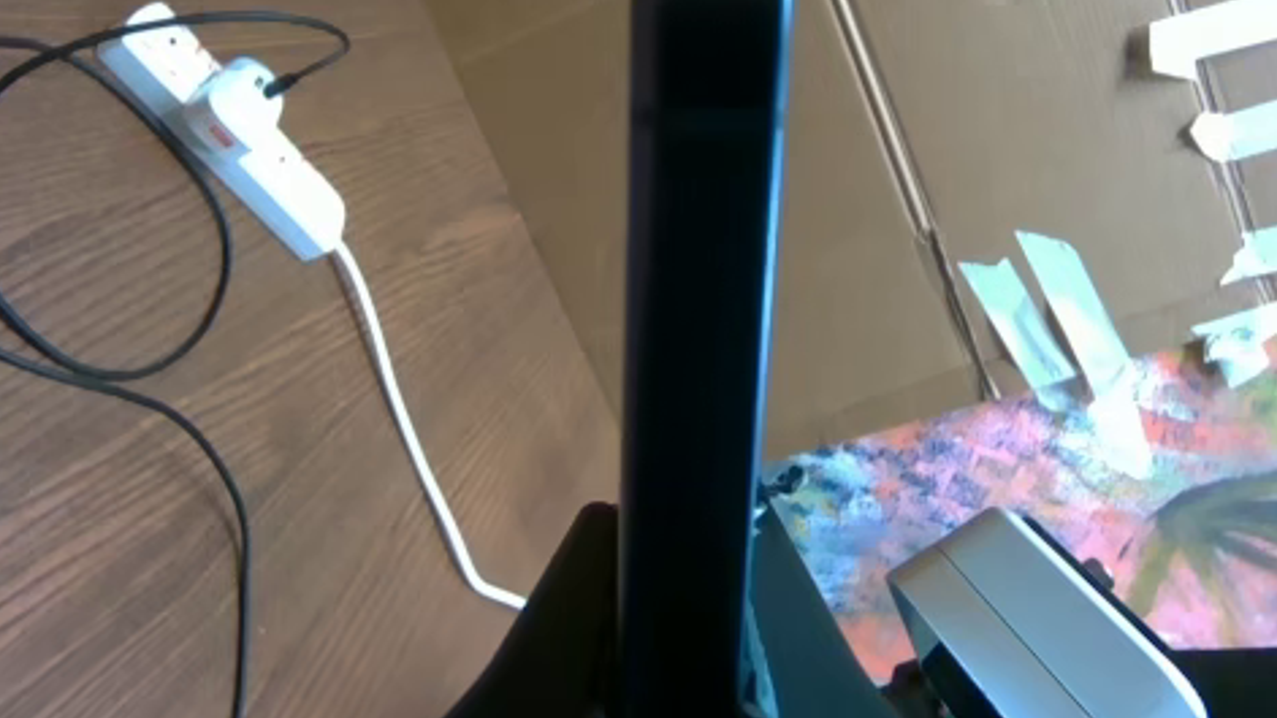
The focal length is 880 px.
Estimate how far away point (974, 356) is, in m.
1.019
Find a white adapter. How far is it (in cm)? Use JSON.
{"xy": [207, 98], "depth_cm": 56.3}
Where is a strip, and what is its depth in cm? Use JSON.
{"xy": [996, 283], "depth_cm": 99.3}
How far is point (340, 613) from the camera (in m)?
0.570
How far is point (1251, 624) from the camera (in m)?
1.047
